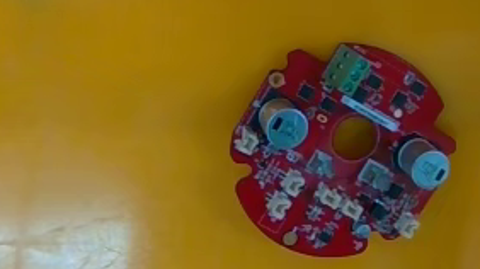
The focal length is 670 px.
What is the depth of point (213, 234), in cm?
29.3
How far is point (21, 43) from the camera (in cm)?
25.6
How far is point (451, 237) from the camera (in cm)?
30.4
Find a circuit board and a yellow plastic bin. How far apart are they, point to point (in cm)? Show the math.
Circuit board: at (297, 184), depth: about 27.0 cm
Yellow plastic bin: at (24, 67), depth: about 26.0 cm
Offset across the image: about 11.7 cm
Depth offset = 27.0 - 26.0 = 1.0 cm
Distance = sqrt(offset across the image^2 + depth offset^2) = sqrt(11.7^2 + 1.0^2) = 11.7 cm
